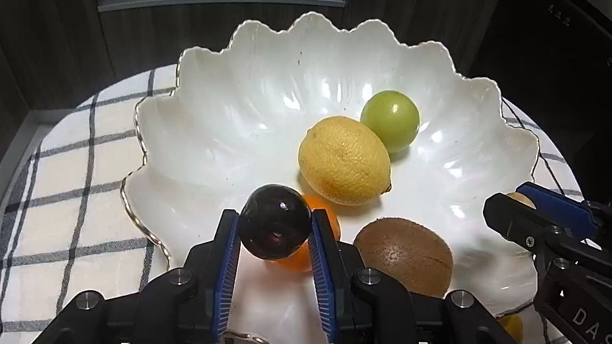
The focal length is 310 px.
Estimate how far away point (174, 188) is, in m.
0.180
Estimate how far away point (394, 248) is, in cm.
14.2
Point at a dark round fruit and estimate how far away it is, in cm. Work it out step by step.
Position in the image: (274, 222)
Edges: (238, 222), (310, 222)
Apparent size = 310 - 238 = 72 px
Real size ~ 2.7 cm
Distance = focal length * real size / apparent size = 310 * 2.7 / 72 = 11.6 cm
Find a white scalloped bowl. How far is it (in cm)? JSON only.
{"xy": [226, 109], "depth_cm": 24.6}
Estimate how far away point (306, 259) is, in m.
0.162
